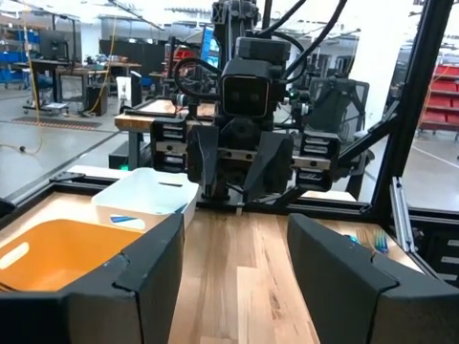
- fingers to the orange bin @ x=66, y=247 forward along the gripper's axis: 10.9 inches
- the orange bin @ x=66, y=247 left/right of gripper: Left
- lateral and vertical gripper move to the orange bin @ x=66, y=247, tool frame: Left by 8.5 inches, then down by 7.4 inches
